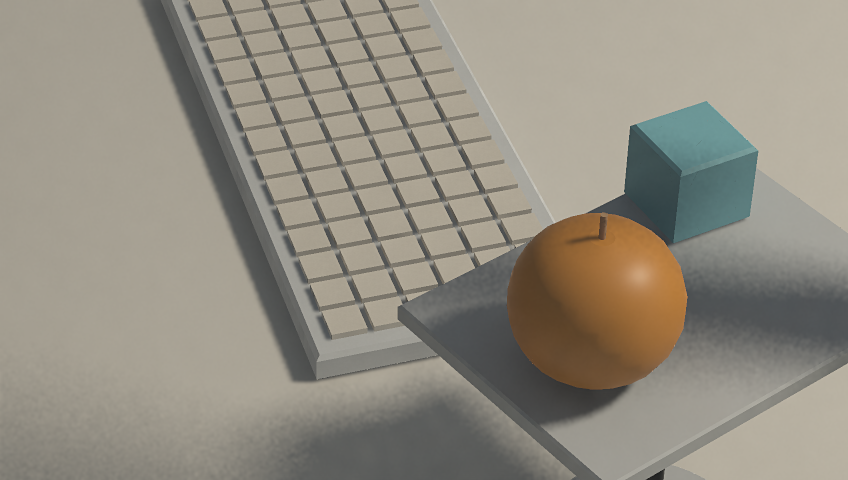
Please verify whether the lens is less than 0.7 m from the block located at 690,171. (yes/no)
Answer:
No
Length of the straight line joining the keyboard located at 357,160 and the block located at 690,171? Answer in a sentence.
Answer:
A string stretched from the keyboard located at 357,160 to the block located at 690,171 would measure 0.272 m.
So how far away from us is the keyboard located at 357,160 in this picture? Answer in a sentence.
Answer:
From the viewpoint of this photo, the keyboard located at 357,160 is 1.159 m away.
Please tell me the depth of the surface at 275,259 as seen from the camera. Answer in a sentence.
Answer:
From where the picture was taken, the surface at 275,259 is about 1.109 m away.
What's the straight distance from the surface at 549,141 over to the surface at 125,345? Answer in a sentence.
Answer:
distance from the surface at 549,141 to the surface at 125,345 is roughly 0.243 m
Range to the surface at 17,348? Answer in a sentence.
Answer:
In camera coordinates, the surface at 17,348 has a depth of 1.079 m.
